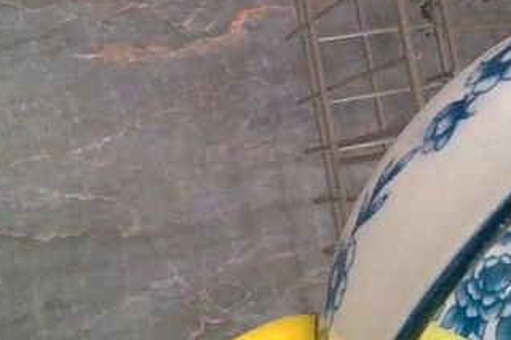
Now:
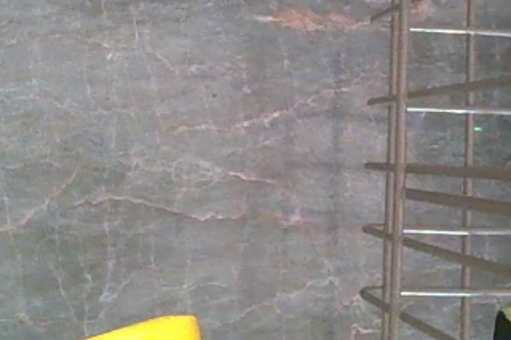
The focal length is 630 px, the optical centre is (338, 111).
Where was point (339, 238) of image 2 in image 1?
[179, 241]
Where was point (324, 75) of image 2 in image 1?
[149, 100]
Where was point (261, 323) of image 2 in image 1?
[112, 326]
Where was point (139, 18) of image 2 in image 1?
out of view
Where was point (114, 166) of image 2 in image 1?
out of view
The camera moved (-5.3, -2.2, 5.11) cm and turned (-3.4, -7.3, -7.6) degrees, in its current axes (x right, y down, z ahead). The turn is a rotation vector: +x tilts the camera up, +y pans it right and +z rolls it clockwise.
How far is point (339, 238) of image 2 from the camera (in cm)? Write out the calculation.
Same point in image 1: (179, 241)
Lens distortion: small
Without the rotation = (179, 241) rotated by (3.4, 7.3, 7.6) degrees = (250, 184)
Shift in x = 250 − 339 = -89 px
Pixels from centre = 250 − 338 = -88 px
Depth = (focal length × move right − pixels from centre × move ahead) / shift = (630 × (-5.3) − (-88) × 5.11) / (-89) = (-3339 − (-449.68)) / (-89) = -2889.32 / (-89) = 32.5 cm
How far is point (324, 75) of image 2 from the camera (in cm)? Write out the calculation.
Same point in image 1: (149, 100)
Lens distortion: small
Without the rotation = (149, 100) rotated by (3.4, 7.3, 7.6) degrees = (238, 44)
Shift in x = 238 − 324 = -86 px
Pixels from centre = 238 − 338 = -100 px
Depth = (focal length × move right − pixels from centre × move ahead) / shift = (630 × (-5.3) − (-100) × 5.11) / (-86) = (-3339 − (-511)) / (-86) = -2828 / (-86) = 32.9 cm
